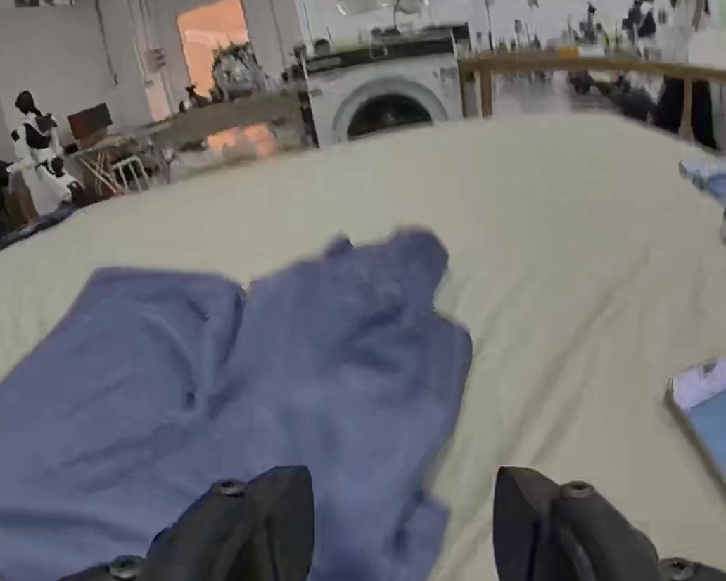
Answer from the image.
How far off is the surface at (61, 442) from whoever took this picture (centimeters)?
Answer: Roughly 28 centimeters
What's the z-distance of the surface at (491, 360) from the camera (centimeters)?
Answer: Roughly 28 centimeters
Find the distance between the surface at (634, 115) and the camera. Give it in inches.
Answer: Roughly 126 inches
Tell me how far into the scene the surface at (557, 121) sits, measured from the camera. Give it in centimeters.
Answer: Roughly 93 centimeters
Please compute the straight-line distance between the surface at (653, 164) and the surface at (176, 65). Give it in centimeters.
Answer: Roughly 699 centimeters
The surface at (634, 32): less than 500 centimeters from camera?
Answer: Yes
